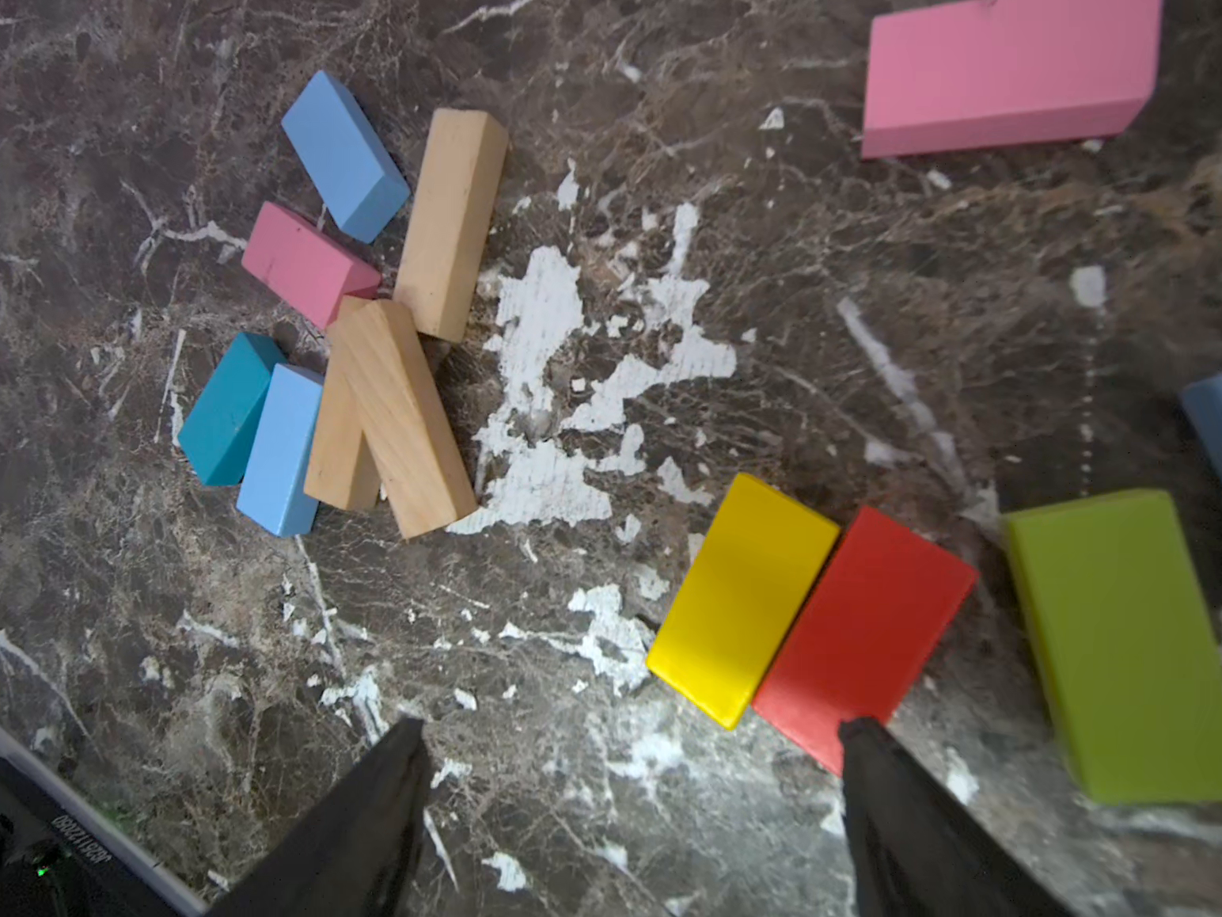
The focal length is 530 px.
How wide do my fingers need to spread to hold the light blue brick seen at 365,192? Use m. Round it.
0.03 m
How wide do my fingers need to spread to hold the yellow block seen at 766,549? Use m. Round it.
0.03 m
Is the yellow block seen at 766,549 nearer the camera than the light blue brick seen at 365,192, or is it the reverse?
the yellow block
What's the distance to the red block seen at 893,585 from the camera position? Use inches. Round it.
5 in
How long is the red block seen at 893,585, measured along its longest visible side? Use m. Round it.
0.06 m
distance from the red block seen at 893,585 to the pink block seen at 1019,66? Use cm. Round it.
12 cm
